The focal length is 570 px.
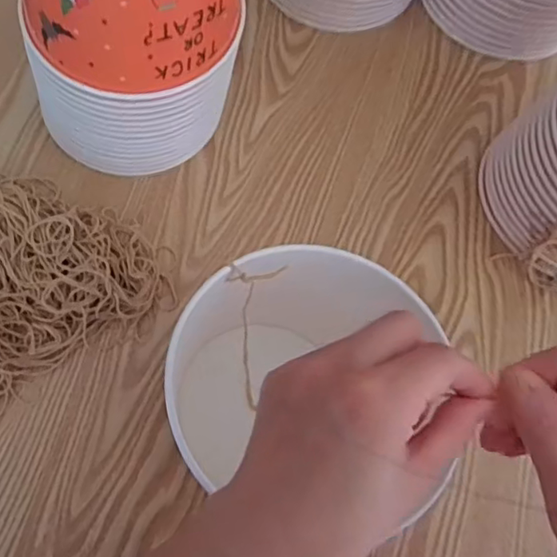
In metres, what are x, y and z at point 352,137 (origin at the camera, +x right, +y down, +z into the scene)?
(0.059, -0.127, 0.544)

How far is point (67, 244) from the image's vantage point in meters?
0.421

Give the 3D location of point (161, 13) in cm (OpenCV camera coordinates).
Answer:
(-7.0, -15.6, 33.0)

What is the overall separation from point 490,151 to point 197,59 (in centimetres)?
29.7

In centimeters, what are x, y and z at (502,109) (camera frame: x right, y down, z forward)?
(19.6, -15.6, 58.9)

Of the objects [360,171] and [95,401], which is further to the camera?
[360,171]

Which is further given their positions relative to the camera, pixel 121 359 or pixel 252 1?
pixel 252 1

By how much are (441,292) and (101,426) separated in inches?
11.71

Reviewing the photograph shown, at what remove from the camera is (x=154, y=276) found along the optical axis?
1.445 feet

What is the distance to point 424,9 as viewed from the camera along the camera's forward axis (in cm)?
60.7

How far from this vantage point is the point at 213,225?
19.08 inches

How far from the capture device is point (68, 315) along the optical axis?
411 millimetres

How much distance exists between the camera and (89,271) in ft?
1.357

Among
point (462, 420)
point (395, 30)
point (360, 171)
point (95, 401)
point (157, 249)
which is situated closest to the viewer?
point (462, 420)

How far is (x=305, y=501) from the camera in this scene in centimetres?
22.0

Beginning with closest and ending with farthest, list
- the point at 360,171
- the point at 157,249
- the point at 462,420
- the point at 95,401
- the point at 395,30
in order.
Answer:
1. the point at 462,420
2. the point at 95,401
3. the point at 157,249
4. the point at 360,171
5. the point at 395,30

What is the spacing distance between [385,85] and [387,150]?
7.0cm

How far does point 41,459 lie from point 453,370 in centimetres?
30.1

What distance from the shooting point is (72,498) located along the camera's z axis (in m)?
0.392

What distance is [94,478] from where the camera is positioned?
1.314ft

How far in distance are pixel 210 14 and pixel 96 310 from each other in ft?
0.719

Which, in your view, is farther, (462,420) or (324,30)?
(324,30)

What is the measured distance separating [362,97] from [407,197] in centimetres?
10.8
